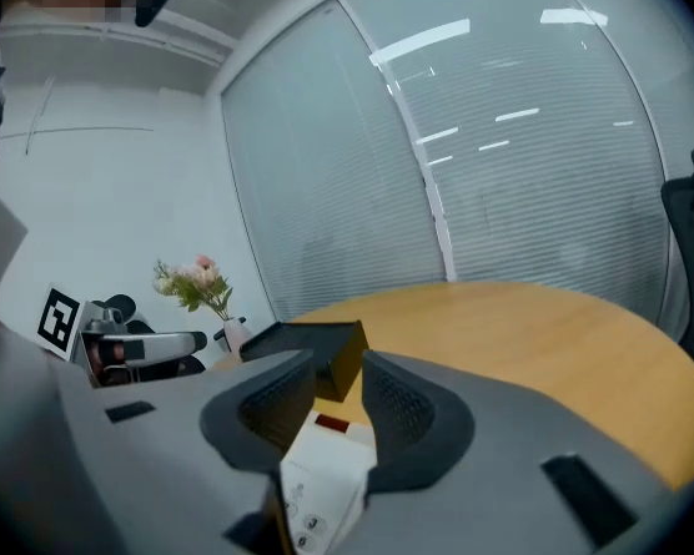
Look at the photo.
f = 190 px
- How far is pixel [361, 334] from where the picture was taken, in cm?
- 37 centimetres
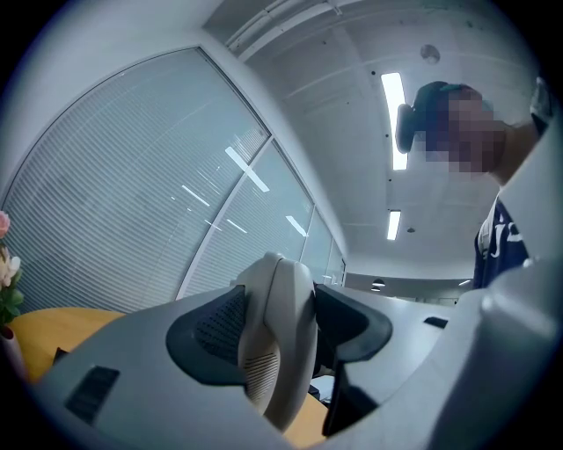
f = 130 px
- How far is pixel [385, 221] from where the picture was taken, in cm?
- 308 centimetres
